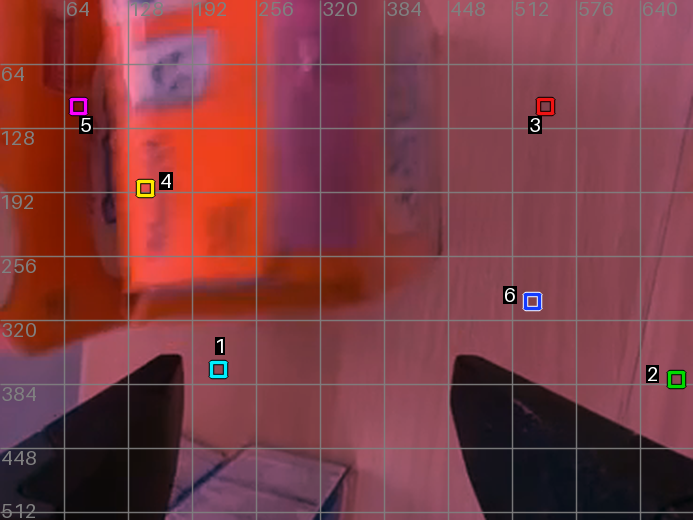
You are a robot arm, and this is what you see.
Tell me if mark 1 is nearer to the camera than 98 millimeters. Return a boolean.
False

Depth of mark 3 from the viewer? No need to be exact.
189 millimeters.

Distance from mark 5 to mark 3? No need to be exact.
140 millimeters.

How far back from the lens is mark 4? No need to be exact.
84 millimeters.

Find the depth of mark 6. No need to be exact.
193 millimeters.

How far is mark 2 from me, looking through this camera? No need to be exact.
322 millimeters.

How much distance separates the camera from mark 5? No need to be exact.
94 millimeters.

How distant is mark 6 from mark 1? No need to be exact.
109 millimeters.

